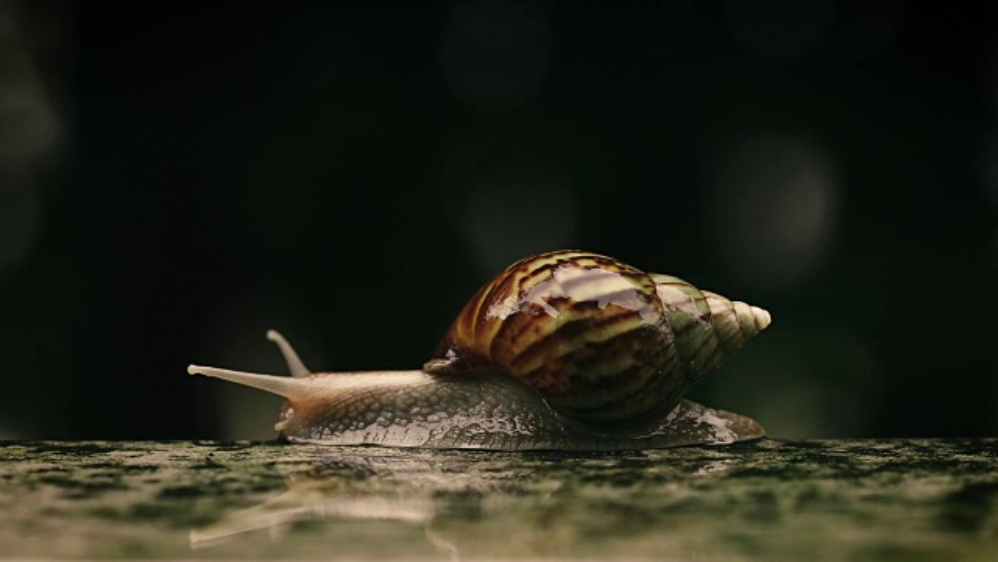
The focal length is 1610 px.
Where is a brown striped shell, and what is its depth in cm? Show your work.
Location: (596, 336)
Opposite edges: (449, 330), (764, 327)
Apparent size = √((764 - 449)² + (330 - 327)²) = 315 px
Actual size ≈ 6.0 cm
Depth = focal length · actual size / apparent size = 1610 · 6.0 / 315 = 30.7 cm
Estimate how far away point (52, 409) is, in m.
0.403
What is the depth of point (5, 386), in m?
0.406
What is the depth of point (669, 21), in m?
0.406
